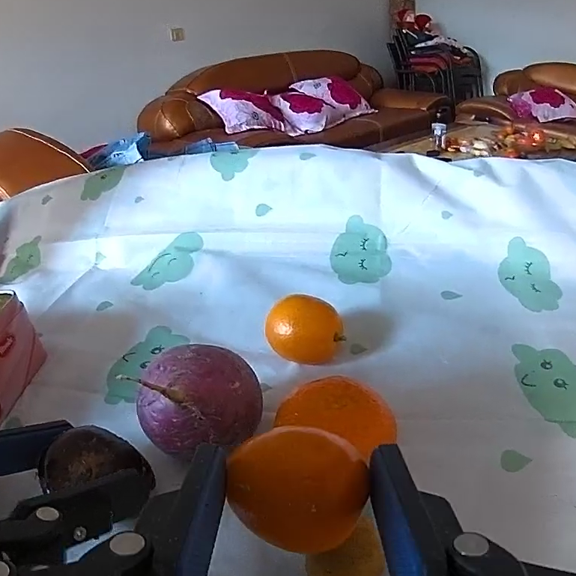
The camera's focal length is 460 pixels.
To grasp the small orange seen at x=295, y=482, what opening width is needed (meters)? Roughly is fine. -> 0.04
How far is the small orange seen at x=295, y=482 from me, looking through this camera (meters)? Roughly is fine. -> 0.11
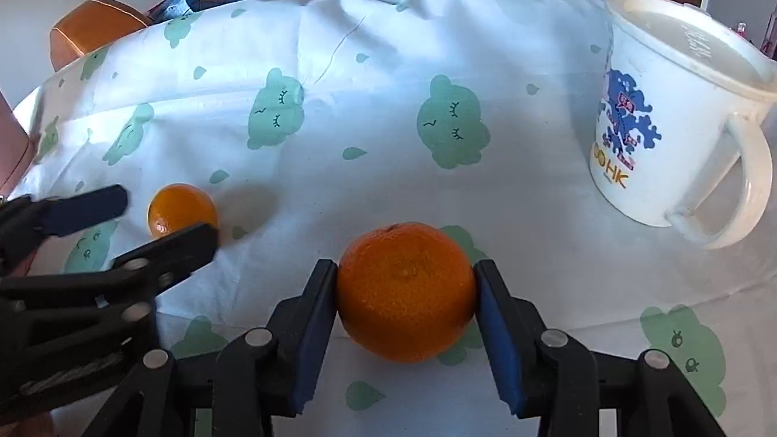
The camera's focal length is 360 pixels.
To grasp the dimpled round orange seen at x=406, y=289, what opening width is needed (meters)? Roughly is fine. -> 0.04
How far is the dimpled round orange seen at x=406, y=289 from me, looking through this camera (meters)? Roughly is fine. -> 0.10
